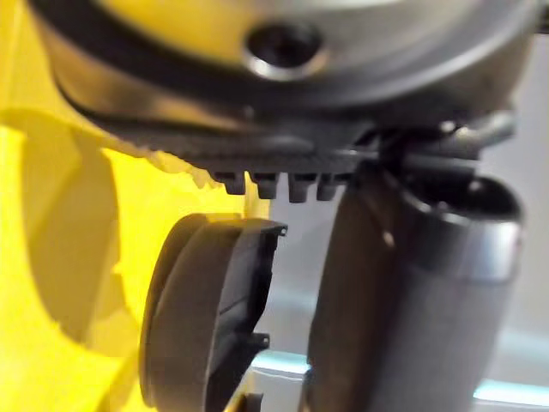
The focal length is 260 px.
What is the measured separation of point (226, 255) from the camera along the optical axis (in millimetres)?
155

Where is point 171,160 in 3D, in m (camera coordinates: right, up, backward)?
(-0.070, 0.036, -0.158)

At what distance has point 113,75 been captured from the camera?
0.045 metres

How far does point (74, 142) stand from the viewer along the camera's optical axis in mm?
94

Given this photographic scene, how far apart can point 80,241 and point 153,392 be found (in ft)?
0.354

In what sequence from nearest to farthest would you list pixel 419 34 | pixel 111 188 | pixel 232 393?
pixel 419 34
pixel 111 188
pixel 232 393

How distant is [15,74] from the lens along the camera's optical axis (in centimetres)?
7.0

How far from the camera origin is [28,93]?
2.96 inches

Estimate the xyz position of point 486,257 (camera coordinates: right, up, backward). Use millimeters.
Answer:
(35, -7, -44)

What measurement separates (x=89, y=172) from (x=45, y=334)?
0.200ft

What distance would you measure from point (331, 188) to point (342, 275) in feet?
0.230

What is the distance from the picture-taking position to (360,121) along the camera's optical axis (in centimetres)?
5.1

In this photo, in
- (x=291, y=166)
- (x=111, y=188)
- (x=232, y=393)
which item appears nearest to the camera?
(x=291, y=166)

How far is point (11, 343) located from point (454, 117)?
136 mm

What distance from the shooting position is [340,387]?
0.065m

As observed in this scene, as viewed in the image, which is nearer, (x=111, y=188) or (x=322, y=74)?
(x=322, y=74)

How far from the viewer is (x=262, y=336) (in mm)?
261

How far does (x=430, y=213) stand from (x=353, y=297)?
0.027 meters

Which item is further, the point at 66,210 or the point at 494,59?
the point at 66,210

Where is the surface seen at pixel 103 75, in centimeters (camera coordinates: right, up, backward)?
(-3.2, 2.6, -4.5)

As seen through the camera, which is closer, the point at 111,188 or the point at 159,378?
the point at 111,188

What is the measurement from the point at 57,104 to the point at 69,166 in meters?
0.021

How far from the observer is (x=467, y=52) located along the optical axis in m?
0.043
